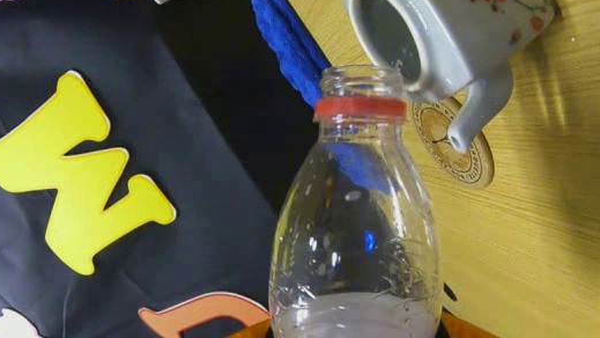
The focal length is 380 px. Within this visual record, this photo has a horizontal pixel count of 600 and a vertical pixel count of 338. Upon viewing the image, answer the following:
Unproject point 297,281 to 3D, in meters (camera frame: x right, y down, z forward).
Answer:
(-0.001, 0.037, 0.102)

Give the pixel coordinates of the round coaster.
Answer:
(469, 156)

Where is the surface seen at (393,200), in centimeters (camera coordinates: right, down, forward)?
(2.6, 1.0, 9.8)

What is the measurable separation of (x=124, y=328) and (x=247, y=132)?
22.49 inches

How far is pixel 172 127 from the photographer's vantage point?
0.58 meters

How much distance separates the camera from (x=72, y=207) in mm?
592

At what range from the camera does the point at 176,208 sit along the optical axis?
619mm

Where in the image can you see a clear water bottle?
[355, 255]

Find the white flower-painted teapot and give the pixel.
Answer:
[452,6]

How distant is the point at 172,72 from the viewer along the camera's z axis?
56.4 centimetres

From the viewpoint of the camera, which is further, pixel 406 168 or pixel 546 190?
pixel 546 190

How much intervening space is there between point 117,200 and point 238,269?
26.4 cm

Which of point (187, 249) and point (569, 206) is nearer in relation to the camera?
point (569, 206)

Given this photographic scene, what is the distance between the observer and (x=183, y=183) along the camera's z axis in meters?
0.61

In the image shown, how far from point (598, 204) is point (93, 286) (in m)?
0.82

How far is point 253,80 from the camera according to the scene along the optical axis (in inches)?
23.17

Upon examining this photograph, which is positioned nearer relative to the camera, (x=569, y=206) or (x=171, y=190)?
(x=569, y=206)

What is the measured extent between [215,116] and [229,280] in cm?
34.4

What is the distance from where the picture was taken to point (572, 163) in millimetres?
137

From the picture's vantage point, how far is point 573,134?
127 mm
